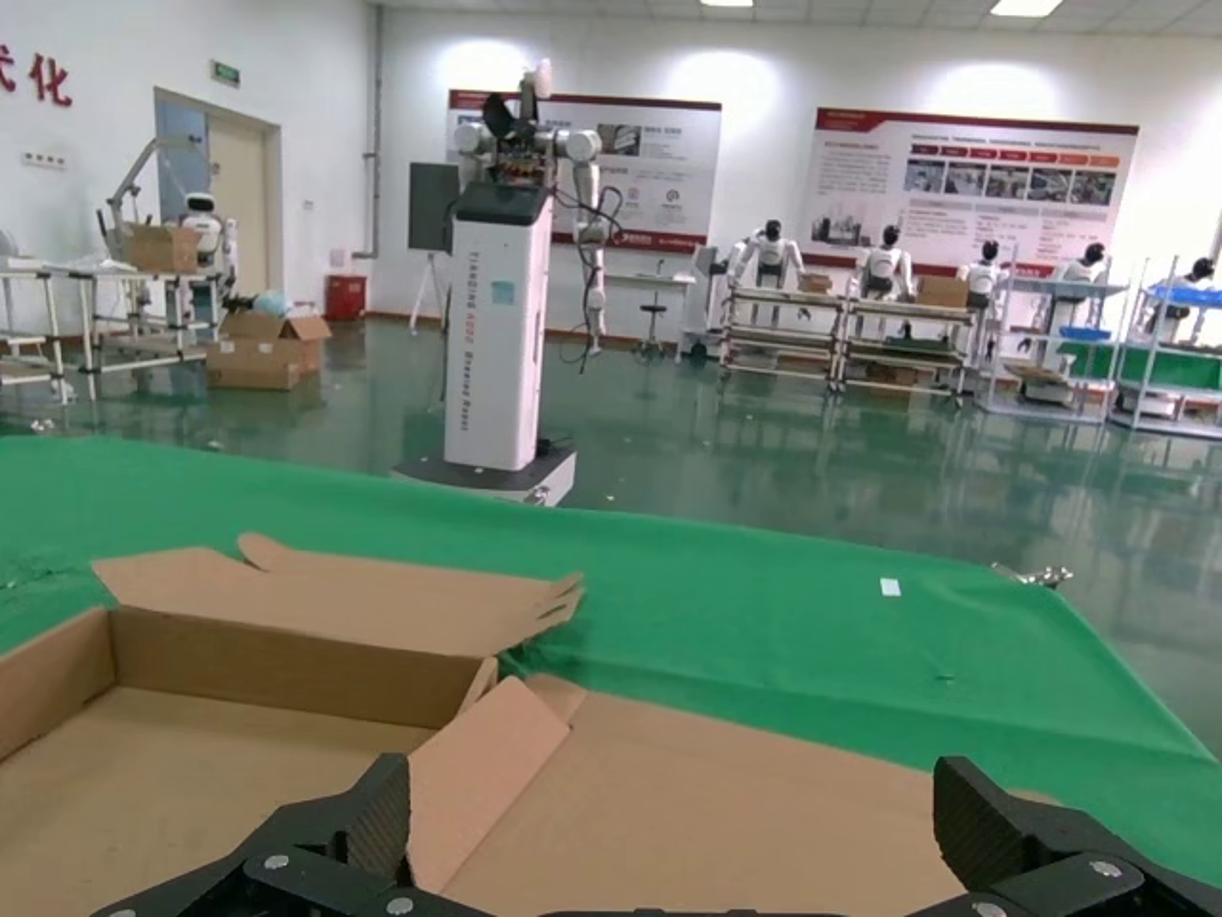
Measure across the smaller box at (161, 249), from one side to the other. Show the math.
Physical size ~ 29.9 cm
Edge pixels: (160, 274), (162, 226)
Size in pixels = sqrt((162 - 160)**2 + (274 - 226)**2) = 48 px
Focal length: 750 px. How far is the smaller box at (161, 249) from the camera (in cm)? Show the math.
Distance = focal length * physical size / size in pixels = 750 * 29.9 / 48 = 467.2 cm
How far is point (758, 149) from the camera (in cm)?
645.8
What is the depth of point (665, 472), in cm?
374.0
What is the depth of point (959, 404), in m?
5.84
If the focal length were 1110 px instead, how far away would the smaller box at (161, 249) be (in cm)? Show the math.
Distance = focal length * physical size / size in pixels = 1110 * 29.9 / 48 = 691.4 cm
